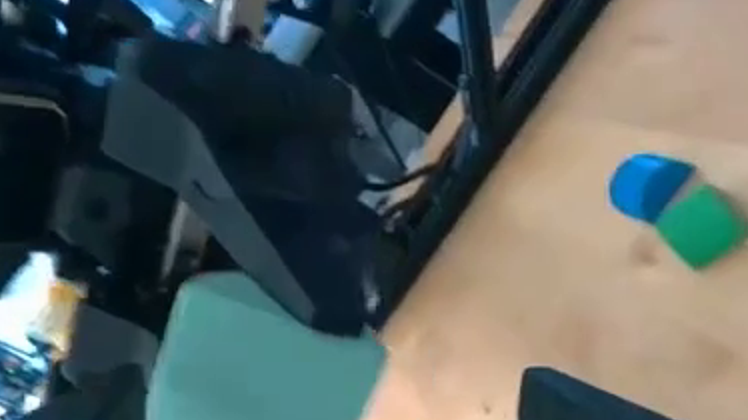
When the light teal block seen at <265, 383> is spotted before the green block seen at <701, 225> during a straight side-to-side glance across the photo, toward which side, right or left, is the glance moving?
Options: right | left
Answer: right
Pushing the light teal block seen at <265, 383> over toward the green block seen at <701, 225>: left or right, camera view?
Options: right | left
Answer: right
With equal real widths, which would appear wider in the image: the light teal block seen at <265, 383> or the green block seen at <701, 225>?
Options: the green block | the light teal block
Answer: the light teal block
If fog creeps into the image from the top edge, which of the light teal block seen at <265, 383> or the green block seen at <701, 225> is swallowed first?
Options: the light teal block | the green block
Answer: the green block
